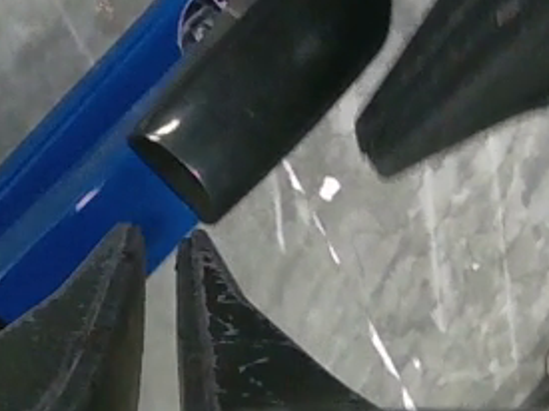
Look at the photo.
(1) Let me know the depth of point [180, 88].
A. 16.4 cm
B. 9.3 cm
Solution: A
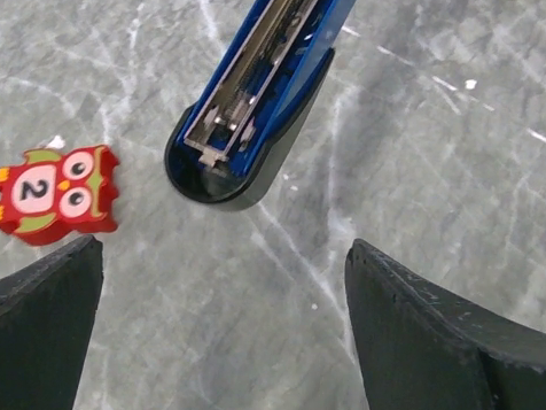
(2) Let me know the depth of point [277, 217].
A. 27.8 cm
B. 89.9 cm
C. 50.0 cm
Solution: A
